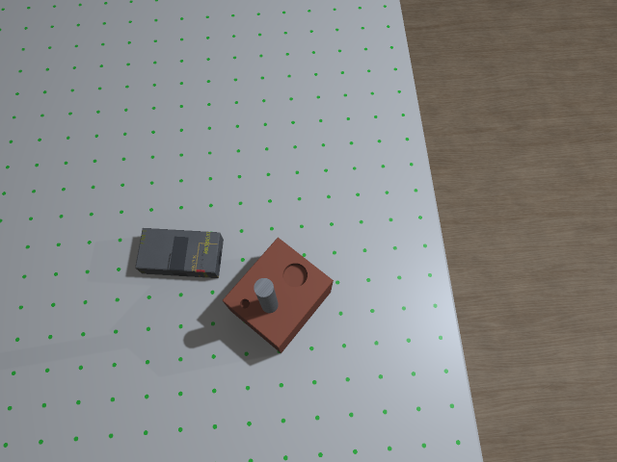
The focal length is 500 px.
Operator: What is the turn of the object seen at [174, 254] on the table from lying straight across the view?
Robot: 3°
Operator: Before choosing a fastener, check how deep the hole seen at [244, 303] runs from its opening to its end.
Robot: 0.4 inches
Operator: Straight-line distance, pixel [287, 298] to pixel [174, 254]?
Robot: 4.2 inches
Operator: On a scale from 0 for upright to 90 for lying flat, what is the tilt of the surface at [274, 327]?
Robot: 90°
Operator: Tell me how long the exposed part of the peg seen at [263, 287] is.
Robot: 2.3 inches
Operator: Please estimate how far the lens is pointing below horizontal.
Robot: 71°
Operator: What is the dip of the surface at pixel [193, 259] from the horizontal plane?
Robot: 0°
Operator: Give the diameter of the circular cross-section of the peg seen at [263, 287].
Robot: 0.5 inches
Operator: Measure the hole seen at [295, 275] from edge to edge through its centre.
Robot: 0.8 inches
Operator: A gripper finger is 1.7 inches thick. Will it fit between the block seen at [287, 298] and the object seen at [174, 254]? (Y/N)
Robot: N
